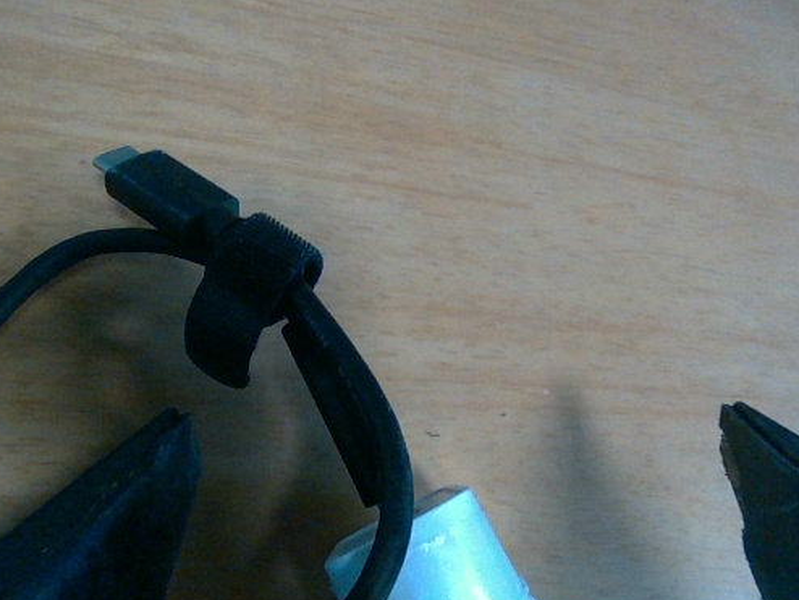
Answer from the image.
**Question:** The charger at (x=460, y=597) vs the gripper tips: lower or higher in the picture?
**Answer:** lower

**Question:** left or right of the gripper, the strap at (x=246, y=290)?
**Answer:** left

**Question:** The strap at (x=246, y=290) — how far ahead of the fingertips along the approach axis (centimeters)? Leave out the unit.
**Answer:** 0.9

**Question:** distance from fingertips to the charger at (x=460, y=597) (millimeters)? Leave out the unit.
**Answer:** 25

